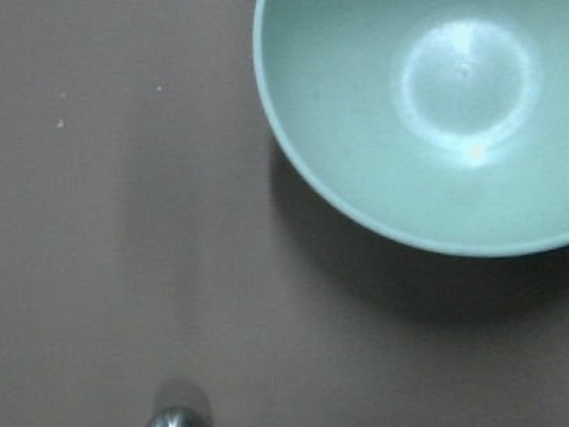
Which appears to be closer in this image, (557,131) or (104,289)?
(557,131)

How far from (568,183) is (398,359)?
0.277ft

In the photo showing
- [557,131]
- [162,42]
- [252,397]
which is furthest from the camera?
[162,42]

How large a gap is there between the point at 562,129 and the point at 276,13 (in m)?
0.10

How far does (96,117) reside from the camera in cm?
26.8

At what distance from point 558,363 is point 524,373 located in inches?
0.47

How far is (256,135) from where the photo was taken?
0.25 m

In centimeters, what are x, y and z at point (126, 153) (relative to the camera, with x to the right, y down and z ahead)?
(-6.6, -2.5, 26.4)

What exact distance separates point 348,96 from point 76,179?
12.0cm

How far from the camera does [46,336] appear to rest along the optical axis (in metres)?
0.26

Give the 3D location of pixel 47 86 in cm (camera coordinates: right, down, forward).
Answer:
(-10.3, -5.5, 27.4)

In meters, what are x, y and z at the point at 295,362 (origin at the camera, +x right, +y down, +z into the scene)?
(0.004, 0.056, 0.243)

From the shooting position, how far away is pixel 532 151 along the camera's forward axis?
0.740ft

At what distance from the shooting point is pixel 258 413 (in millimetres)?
244

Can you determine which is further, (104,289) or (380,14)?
(104,289)

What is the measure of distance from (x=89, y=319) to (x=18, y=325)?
33mm

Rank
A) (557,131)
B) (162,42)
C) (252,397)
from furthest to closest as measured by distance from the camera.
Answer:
(162,42) → (252,397) → (557,131)

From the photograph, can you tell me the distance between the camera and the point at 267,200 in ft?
0.82

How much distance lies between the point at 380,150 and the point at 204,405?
4.66 inches

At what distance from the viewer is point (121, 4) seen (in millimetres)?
271

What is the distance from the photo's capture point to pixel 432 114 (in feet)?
0.77

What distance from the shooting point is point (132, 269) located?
0.850ft
